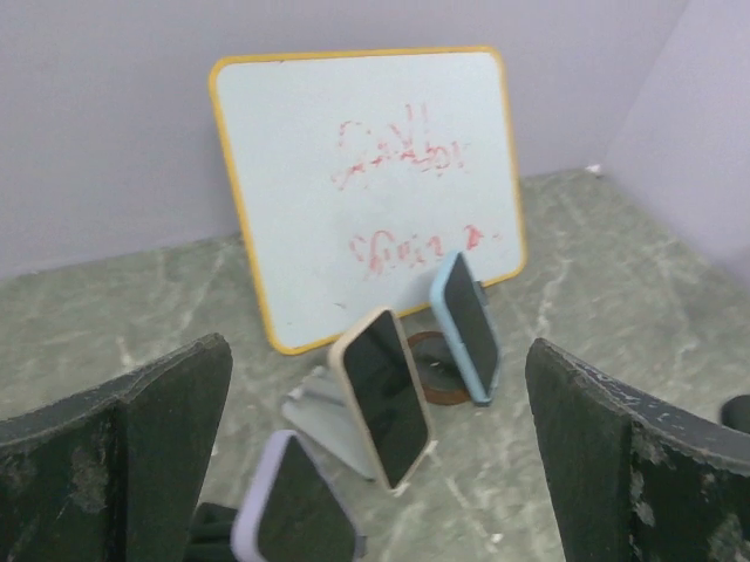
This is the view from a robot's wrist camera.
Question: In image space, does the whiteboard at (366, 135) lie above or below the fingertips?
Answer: above

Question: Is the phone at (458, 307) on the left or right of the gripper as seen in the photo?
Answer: right

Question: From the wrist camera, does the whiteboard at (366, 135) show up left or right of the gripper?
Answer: left

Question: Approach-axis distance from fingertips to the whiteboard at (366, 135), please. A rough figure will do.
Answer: roughly 36 centimetres

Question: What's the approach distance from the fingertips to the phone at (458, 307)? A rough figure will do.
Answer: roughly 20 centimetres

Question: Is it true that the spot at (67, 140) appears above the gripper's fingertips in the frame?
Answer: yes

